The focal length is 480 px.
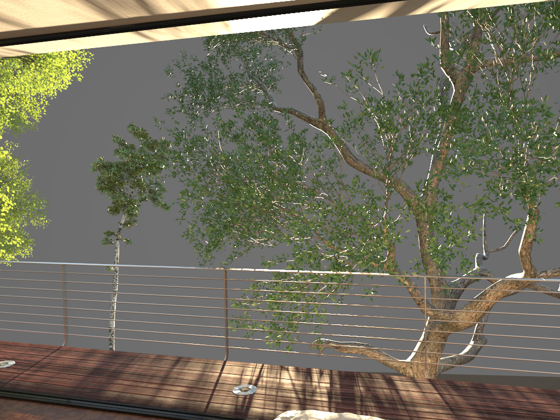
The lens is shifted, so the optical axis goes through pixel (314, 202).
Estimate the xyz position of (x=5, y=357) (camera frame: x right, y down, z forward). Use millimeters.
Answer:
(-2691, 1347, 4211)

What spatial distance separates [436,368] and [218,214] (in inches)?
240

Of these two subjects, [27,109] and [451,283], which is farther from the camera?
[27,109]

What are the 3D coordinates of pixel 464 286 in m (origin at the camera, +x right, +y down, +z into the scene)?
(3.61, 2.01, 11.63)

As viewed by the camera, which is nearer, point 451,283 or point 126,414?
point 126,414

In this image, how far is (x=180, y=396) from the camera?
337cm

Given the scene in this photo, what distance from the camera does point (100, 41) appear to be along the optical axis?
144 inches

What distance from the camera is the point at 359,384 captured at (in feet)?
11.6

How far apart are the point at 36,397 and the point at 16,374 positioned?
1.99 feet

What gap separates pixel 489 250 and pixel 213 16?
12877mm

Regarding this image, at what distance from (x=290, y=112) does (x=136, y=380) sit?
840cm

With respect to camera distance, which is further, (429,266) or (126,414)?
(429,266)

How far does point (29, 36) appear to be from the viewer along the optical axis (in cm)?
323

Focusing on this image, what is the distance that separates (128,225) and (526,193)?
20.8 meters

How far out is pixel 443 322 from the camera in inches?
422

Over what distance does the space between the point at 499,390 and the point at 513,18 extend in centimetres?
425

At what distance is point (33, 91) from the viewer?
11416 mm

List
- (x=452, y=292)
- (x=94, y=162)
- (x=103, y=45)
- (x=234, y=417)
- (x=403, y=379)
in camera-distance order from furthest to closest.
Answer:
(x=94, y=162)
(x=452, y=292)
(x=103, y=45)
(x=403, y=379)
(x=234, y=417)

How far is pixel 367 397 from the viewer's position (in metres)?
3.31

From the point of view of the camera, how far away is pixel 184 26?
10.6 feet

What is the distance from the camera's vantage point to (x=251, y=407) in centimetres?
320

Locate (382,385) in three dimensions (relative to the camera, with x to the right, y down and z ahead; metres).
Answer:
(0.50, 1.32, 3.50)

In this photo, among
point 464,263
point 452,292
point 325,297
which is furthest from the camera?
point 452,292
